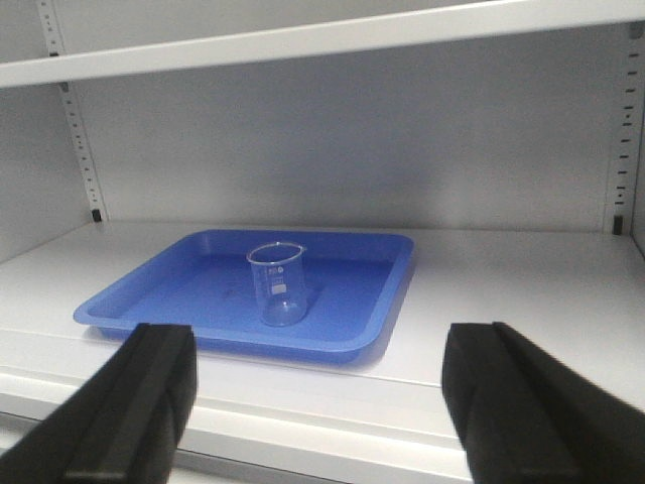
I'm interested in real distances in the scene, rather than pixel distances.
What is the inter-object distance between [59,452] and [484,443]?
0.220 feet

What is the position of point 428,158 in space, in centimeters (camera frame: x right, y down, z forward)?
(15.3, -9.9, 72.0)

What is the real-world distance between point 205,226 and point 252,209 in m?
0.090

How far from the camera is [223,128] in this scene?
812mm

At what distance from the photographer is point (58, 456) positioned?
0.073 m

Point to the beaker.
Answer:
[277, 284]

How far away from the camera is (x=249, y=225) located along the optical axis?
33.28 inches

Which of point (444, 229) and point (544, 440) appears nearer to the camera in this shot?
point (544, 440)

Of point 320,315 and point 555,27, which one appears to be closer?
point 555,27

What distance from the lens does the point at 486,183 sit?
0.706 metres

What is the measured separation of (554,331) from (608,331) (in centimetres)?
4.6

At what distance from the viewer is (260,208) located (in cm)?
84.0

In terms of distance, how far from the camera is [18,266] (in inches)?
30.38

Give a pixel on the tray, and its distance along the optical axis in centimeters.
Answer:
[131, 301], 59.6 centimeters

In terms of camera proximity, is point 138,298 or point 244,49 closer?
point 244,49

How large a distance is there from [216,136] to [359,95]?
25.2cm

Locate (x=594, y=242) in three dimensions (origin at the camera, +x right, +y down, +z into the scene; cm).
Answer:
(34.7, 1.9, 64.4)

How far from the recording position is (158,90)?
825 millimetres

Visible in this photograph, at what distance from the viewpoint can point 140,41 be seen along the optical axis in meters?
0.812
